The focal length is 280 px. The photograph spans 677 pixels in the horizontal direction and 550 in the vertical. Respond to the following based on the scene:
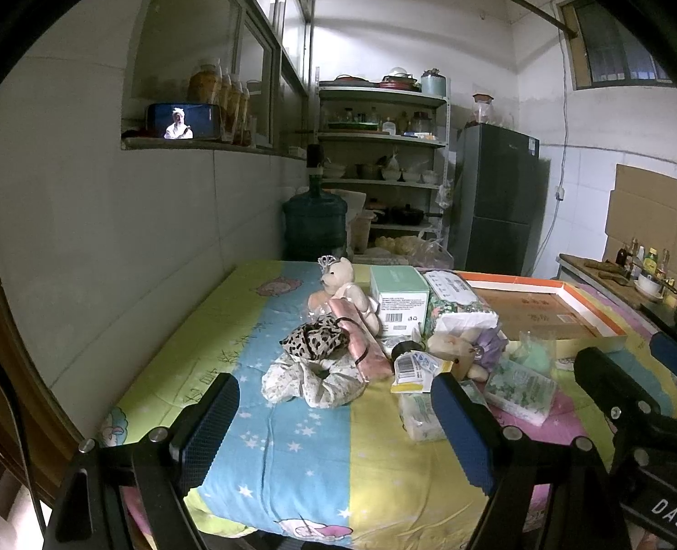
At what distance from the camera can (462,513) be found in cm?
13.4

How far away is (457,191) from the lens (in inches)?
84.16

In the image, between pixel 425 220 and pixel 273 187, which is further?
pixel 425 220

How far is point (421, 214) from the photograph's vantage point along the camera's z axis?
215.8cm

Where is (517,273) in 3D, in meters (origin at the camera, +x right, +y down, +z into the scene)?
(1.542, -0.040, 2.069)

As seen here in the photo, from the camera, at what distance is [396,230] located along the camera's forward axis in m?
2.183

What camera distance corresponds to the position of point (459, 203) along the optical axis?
6.890ft

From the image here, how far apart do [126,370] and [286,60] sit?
5.282 ft

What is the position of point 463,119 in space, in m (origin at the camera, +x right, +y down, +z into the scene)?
(1.122, -1.429, 2.072)

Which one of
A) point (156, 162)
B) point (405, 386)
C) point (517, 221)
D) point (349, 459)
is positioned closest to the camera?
point (349, 459)

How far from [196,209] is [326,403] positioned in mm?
393

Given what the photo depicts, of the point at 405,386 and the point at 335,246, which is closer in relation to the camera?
the point at 405,386

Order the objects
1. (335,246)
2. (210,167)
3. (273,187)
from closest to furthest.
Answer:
(210,167) → (273,187) → (335,246)

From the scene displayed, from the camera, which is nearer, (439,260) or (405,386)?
(405,386)

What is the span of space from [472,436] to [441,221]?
228.3 cm

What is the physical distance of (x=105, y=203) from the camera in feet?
0.707

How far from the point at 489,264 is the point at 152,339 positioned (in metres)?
2.263

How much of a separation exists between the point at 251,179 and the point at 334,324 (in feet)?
1.952

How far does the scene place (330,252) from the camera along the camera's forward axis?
116.6 cm

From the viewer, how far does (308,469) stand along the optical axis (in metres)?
0.171

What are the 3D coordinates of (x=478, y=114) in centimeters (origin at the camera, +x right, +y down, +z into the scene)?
(117.5, -139.2, 187.7)

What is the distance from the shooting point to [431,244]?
1.230 m

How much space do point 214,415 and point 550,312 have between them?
510mm
